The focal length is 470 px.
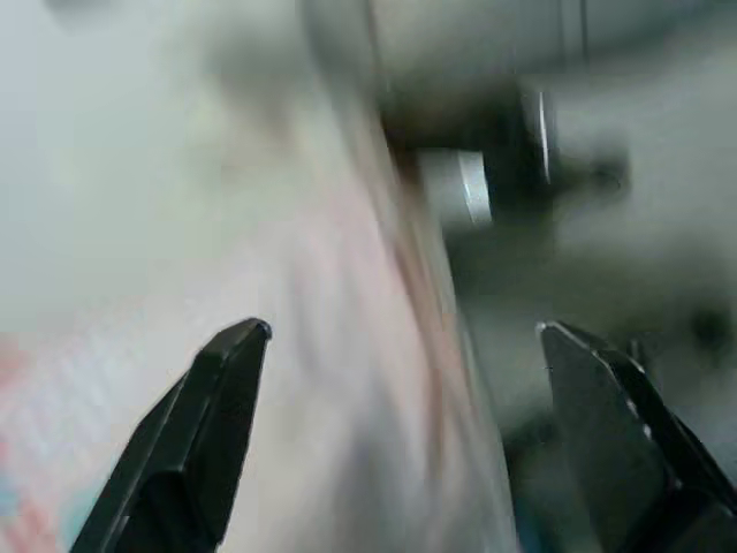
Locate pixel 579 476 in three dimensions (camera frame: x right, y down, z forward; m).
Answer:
(0.041, 0.039, 0.091)

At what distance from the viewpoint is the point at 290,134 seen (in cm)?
32.3

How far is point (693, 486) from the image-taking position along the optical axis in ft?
0.211

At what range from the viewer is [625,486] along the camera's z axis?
0.250 ft

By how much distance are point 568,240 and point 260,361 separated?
873mm

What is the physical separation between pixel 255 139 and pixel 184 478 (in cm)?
29.4

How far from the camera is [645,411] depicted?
2.97 inches

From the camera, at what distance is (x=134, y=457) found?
0.069 metres

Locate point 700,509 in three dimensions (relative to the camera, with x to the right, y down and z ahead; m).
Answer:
(0.045, 0.032, 0.064)

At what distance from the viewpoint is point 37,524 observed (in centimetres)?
19.2

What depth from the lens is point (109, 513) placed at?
0.063 metres

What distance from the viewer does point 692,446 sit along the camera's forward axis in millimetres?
71

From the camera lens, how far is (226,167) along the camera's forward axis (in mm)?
332

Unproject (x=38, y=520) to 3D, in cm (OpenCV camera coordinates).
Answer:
(-13.8, 10.1, 19.3)
